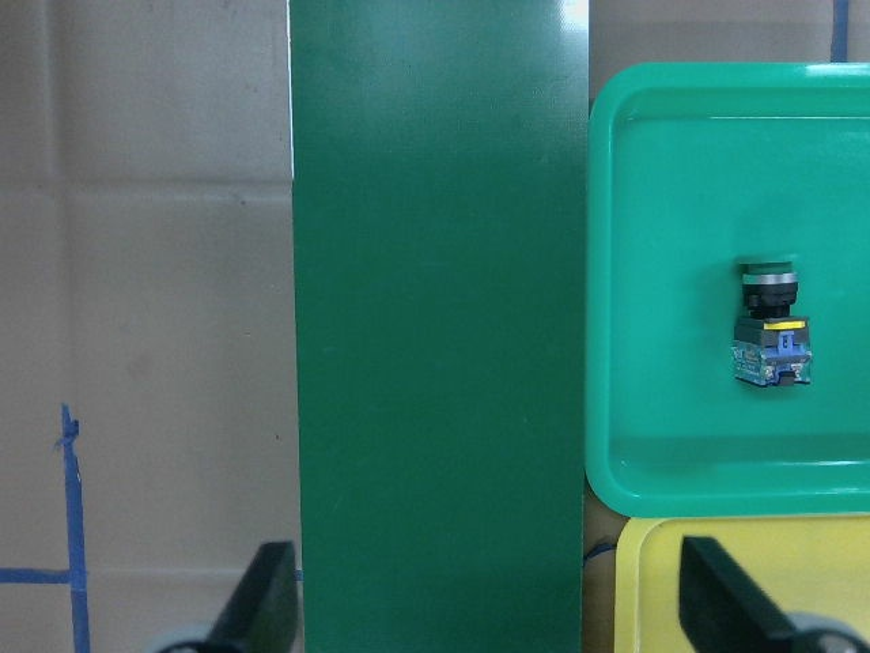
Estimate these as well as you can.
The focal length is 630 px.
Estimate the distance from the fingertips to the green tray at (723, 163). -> Around 32.1 cm
